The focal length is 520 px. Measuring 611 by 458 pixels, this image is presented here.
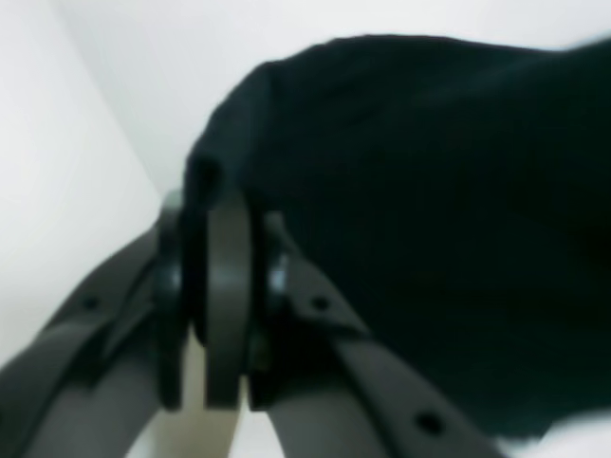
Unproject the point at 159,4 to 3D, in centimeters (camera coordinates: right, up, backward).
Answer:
(-14.8, 22.7, -51.3)

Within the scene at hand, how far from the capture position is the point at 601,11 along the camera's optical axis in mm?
465

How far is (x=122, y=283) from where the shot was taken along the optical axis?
91 millimetres

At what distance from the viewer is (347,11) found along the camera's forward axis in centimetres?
49.9

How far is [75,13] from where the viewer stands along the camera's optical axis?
1.723ft

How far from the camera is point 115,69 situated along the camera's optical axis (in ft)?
1.83

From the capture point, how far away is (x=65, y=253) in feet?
1.59

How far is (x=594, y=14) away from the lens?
46.7 cm

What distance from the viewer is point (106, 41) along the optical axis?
0.54 m

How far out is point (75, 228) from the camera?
19.81 inches

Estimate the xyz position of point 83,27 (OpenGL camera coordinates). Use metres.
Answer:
(-0.240, 0.218, -0.533)
